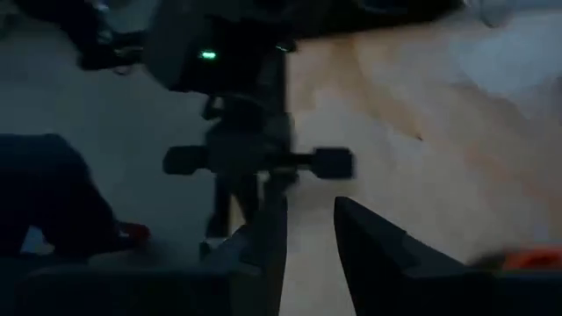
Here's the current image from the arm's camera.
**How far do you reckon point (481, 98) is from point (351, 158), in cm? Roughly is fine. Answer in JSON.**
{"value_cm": 26}

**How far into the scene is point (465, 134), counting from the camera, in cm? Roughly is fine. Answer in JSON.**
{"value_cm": 36}

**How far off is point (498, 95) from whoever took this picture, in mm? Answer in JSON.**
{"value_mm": 389}

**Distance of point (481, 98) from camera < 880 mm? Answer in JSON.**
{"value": true}

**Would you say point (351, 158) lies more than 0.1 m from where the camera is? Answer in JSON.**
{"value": true}

